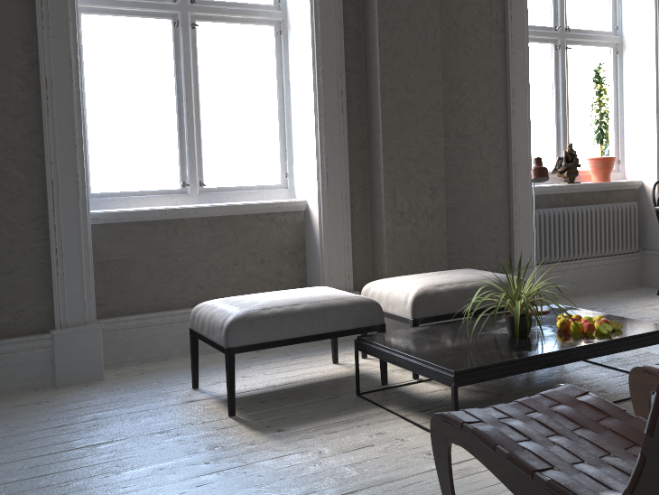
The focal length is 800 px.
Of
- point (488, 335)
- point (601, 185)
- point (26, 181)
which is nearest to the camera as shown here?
point (488, 335)

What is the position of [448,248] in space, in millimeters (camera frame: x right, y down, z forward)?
(823, 10, 5505)

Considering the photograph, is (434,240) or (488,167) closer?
(434,240)

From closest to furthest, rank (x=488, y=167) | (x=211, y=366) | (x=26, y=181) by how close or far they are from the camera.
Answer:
(x=26, y=181) → (x=211, y=366) → (x=488, y=167)

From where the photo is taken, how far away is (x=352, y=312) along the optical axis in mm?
3966

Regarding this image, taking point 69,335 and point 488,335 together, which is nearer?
point 488,335

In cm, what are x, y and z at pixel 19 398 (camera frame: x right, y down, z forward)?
(-155, 76, 426)

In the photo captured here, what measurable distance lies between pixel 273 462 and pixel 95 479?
2.12 ft

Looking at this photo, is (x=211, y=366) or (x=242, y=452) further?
(x=211, y=366)

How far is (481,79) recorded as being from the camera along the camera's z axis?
5.52 meters

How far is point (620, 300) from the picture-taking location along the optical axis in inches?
237

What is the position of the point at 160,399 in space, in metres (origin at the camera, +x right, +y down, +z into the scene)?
(-0.82, 0.74, 4.09)

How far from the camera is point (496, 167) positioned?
5.63 metres

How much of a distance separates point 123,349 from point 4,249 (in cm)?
90

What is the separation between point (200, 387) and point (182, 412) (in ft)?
1.37

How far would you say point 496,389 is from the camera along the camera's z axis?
3.89m

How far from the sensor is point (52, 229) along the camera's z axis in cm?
437

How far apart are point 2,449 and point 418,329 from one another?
1.89m

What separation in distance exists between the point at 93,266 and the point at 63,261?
32 cm

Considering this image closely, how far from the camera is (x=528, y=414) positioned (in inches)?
94.9

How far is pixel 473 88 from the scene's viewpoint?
5.50 meters

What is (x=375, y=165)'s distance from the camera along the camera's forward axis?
508 centimetres

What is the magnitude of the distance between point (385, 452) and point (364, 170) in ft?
7.87
